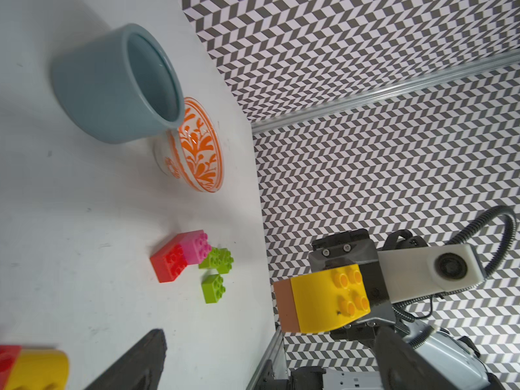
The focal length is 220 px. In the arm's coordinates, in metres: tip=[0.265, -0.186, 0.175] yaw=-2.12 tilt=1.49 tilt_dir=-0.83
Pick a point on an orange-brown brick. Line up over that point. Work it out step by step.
Orange-brown brick: pixel (285, 304)
Spot straight below the gripper: (22, 363)
Offset right in the image ≈ 0.044 m
Offset up in the image ≈ 0.031 m
Image right, in the arm's axes = (cos(yaw), sin(yaw)) = (cos(-2.12), sin(-2.12)) = (-0.522, -0.853)
Image up, in the arm's axes = (-sin(yaw), cos(yaw)) = (0.853, -0.522)
Move = offset right × image right + offset up × image up = 0.044 × (-0.522, -0.853) + 0.031 × (0.853, -0.522) = (0.003, -0.054) m
Target = tip + move = (0.265, -0.186) + (0.003, -0.054) = (0.268, -0.240) m
Length of the move = √(0.003² + (-0.054)²) = 0.054 m
Lined up before moving (within 0.02 m)? 0.054 ≥ 0.02, so no
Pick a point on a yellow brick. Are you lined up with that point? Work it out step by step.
Yellow brick: pixel (326, 300)
Spot straight below the gripper: (22, 363)
Offset right in the image ≈ 0.039 m
Offset up in the image ≈ 0.027 m
Image right, in the arm's axes = (cos(yaw), sin(yaw)) = (cos(-2.12), sin(-2.12)) = (-0.522, -0.853)
Image up, in the arm's axes = (-sin(yaw), cos(yaw)) = (0.853, -0.522)
Move = offset right × image right + offset up × image up = 0.039 × (-0.522, -0.853) + 0.027 × (0.853, -0.522) = (0.003, -0.047) m
Target = tip + move = (0.265, -0.186) + (0.003, -0.047) = (0.268, -0.233) m
Length of the move = √(0.003² + (-0.047)²) = 0.047 m
Lined up (within 0.02 m)? 0.047 ≥ 0.02, so no
